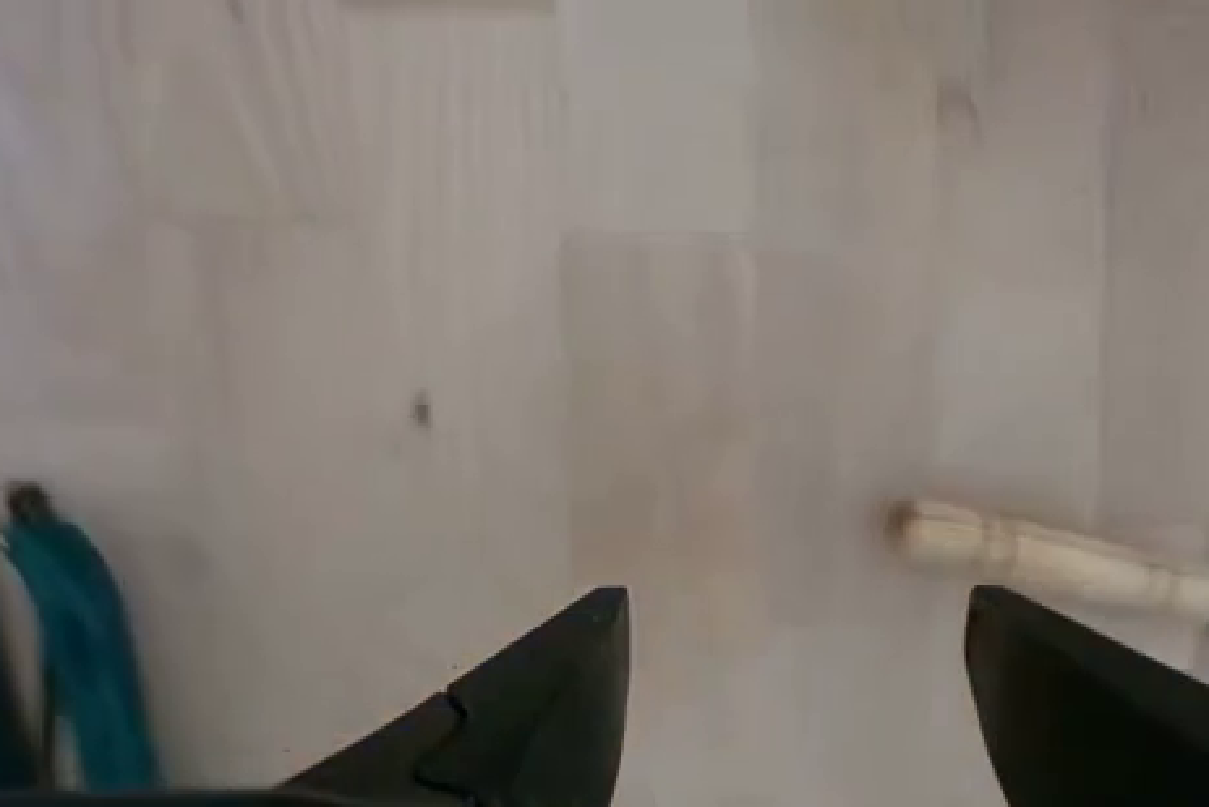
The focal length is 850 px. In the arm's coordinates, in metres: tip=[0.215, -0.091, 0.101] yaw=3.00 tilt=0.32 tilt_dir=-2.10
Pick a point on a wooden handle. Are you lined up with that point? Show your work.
Wooden handle: at (1035, 560)
Where the gripper would land: (697, 517)
Error right in the image ~ 0.091 m
Error up in the image ~ -0.012 m
Image right, in the arm's axes = (cos(yaw), sin(yaw)) = (cos(3.00), sin(3.00)) = (-0.990, 0.141)
Image up, in the arm's axes = (-sin(yaw), cos(yaw)) = (-0.141, -0.990)
Move = error right * image right + error up * image up = 0.091 * (-0.990, 0.141) + (-0.012) * (-0.141, -0.990) = (-0.088, 0.025) m
Goal = tip + move = (0.215, -0.091) + (-0.088, 0.025) = (0.127, -0.066) m
Length of the move = sqrt((-0.088)**2 + 0.025**2) = 0.091 m
Lined up (within 0.02 m)? 0.091 >= 0.02, so no
